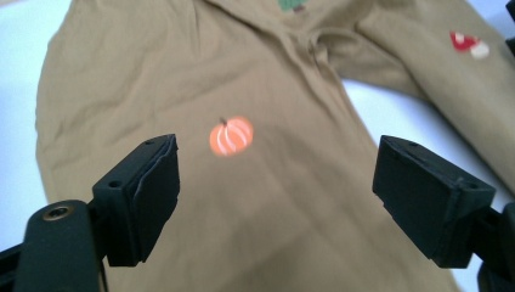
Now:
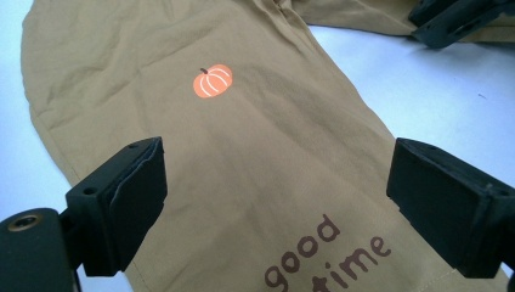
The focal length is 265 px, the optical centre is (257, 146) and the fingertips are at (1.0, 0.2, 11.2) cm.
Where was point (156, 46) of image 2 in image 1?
[176, 88]
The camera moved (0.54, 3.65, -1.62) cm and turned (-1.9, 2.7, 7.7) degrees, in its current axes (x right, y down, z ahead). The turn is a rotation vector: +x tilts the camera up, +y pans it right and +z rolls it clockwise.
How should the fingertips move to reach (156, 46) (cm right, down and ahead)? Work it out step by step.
In image 1: (176, 88)
Lens distortion: small
Corrected for the turn = (176, 88) rotated by (1.9, -2.7, -7.7) degrees = (154, 90)
Disparity in y = 90 - 46 = 44 px
Pixels from centre = 90 - 146 = -56 px
Depth = (focal length · move down - pixels from centre · move ahead) / disparity = (265 · 3.65 - (-56) · (-1.62)) / 44 = (967.25 - 90.72) / 44 = 876.53 / 44 = 19.9 cm
Right of the camera = (x - centre x) · depth / focal length = (156 - 257) · 19.9 / 265 = -7.6 cm
Down from the camera = (y - centre y) · depth / focal length = (46 - 146) · 19.9 / 265 = -7.5 cm
Offset = (right, down, depth) - fingertips = (-7.6, -7.5, 19.9) - (1.0, 0.2, 11.2) = (-8.6, -7.7, 8.7) cm
If I closed now, would that point be between the fingertips? no
